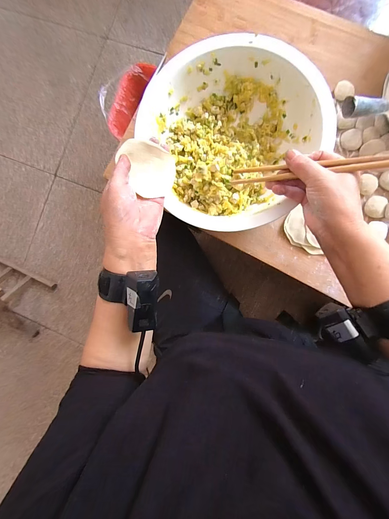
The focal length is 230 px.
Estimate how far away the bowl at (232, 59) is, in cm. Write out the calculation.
Opposite edges: (134, 132), (336, 132)
Actual size: about 33.5 cm
Apparent size = 336 - 134 = 202 px
Depth = focal length * actual size / apparent size = 230 * 33.5 / 202 = 38.1 cm
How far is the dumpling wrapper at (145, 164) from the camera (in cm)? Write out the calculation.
Opposite edges: (145, 140), (145, 198)
Actual size: about 8.1 cm
Apparent size = 198 - 140 = 58 px
Depth = focal length * actual size / apparent size = 230 * 8.1 / 58 = 32.1 cm
